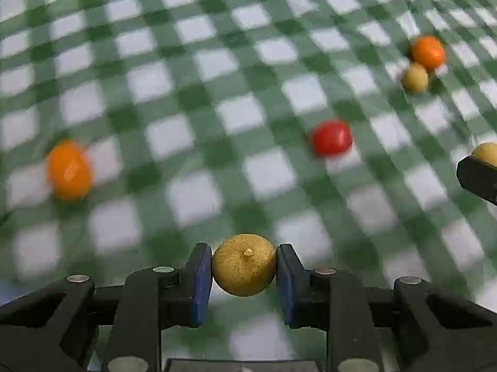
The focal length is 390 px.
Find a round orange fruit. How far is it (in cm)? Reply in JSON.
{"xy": [69, 169], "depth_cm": 25.8}
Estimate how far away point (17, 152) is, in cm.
28.0
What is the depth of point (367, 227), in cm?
27.5
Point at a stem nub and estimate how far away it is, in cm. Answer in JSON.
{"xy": [248, 251], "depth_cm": 13.2}
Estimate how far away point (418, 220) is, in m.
0.281
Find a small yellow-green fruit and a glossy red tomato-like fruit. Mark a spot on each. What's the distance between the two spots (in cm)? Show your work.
Small yellow-green fruit: at (415, 77), depth ≈ 35.0 cm
Glossy red tomato-like fruit: at (331, 137), depth ≈ 29.2 cm
Gap in the image plane ≈ 11.8 cm
Depth gap = 35.0 - 29.2 = 5.8 cm
Total distance = √(gap in the image plane² + depth gap²) = √(11.8² + 5.8²) = 13.1 cm
